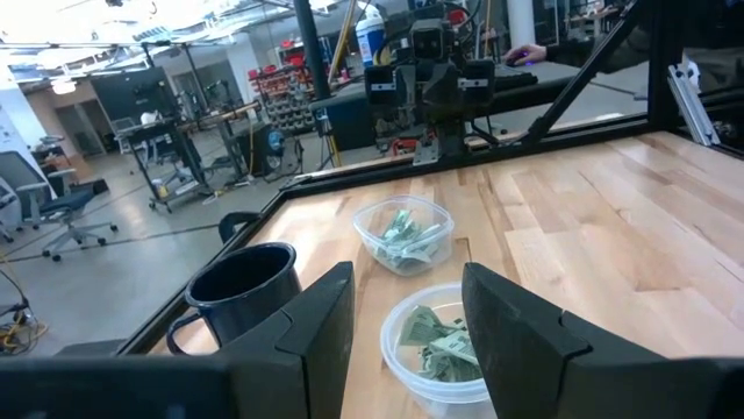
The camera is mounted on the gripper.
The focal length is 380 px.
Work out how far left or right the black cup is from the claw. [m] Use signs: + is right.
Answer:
-0.132
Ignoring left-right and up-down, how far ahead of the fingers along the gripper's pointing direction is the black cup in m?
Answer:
0.185
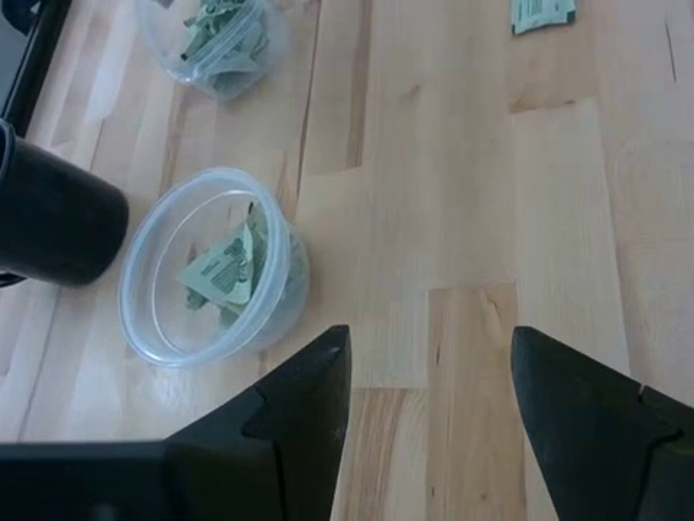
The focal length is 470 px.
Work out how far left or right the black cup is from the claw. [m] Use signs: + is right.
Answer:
-0.242
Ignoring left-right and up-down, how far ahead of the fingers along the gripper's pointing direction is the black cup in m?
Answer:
0.189
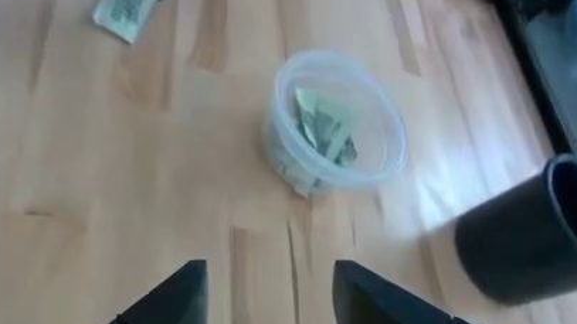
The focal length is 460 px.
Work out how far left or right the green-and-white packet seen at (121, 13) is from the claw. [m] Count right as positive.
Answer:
-0.096
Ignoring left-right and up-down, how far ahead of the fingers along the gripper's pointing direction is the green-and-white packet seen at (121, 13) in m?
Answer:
0.270
